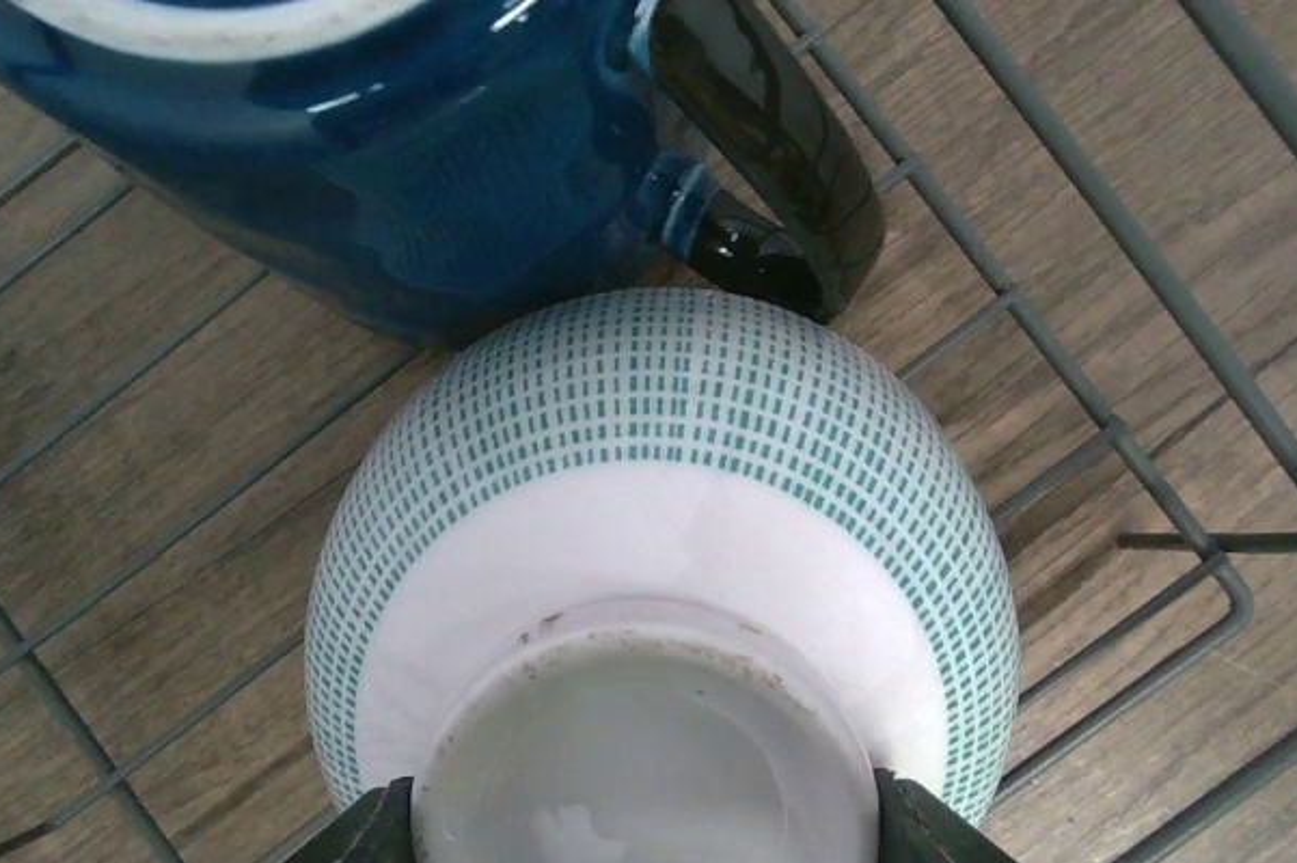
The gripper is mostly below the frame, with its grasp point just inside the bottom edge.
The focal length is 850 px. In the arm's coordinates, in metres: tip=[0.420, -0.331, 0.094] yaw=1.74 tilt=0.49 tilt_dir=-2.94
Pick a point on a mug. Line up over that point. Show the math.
Mug: pixel (452, 167)
Spot straight below the gripper: (646, 833)
Offset right in the image: about -0.019 m
Offset up in the image: about 0.070 m
Image right, in the arm's axes = (cos(yaw), sin(yaw)) = (cos(1.74), sin(1.74)) = (-0.168, 0.986)
Image up, in the arm's axes = (-sin(yaw), cos(yaw)) = (-0.986, -0.168)
Move = offset right * image right + offset up * image up = -0.019 * (-0.168, 0.986) + 0.070 * (-0.986, -0.168) = (-0.066, -0.030) m
New position = tip + move = (0.420, -0.331) + (-0.066, -0.030) = (0.354, -0.361) m
Distance to move = sqrt((-0.066)^2 + (-0.030)^2) = 0.072 m
Lined up to begin with (within 0.02 m)? 0.072 >= 0.02, so no
